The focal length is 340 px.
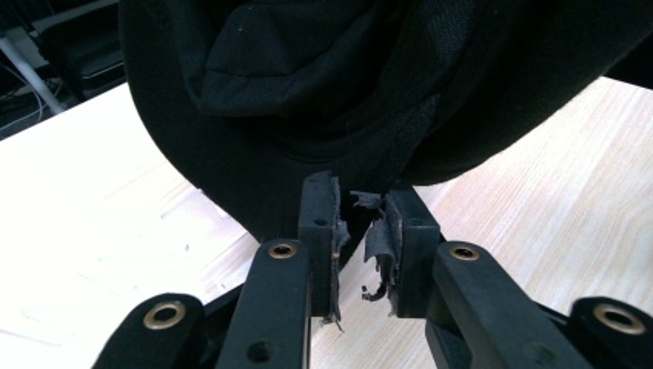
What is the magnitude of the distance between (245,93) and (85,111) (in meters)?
0.37

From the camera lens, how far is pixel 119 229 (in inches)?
11.13

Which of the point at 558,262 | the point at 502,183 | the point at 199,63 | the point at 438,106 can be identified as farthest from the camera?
the point at 502,183

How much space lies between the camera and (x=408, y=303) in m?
0.08

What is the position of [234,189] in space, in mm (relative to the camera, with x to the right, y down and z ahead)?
(-53, 3, 193)

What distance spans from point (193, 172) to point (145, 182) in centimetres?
15.2

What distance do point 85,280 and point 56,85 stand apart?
150.5cm

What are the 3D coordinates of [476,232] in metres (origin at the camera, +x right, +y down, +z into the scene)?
(0.116, 0.037, 0.258)

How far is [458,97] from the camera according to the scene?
0.10m

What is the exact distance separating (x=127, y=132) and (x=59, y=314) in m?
0.20

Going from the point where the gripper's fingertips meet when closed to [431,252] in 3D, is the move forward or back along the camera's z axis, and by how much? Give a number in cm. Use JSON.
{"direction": "back", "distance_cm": 3.5}

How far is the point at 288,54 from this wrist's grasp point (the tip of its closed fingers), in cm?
6.9

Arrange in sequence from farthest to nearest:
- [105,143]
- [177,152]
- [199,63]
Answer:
[105,143], [177,152], [199,63]

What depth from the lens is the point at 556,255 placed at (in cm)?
24.1

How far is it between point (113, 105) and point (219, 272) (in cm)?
29.3

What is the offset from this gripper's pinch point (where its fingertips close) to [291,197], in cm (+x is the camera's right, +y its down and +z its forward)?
(-2.8, -0.1, 6.0)

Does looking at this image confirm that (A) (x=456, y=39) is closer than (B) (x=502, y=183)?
Yes

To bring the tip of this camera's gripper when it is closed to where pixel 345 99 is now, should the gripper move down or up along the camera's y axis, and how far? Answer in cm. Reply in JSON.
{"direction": "up", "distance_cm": 4.4}

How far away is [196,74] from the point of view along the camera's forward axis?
15.5 centimetres

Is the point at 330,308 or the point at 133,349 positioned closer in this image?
the point at 133,349

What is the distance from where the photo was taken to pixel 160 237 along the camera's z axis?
0.27 meters

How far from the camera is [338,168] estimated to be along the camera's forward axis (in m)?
0.13

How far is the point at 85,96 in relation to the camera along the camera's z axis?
0.95m

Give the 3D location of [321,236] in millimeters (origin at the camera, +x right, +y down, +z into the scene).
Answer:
(-1, 12, 78)

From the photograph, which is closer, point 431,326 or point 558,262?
point 431,326

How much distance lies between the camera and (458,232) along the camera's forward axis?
259 mm
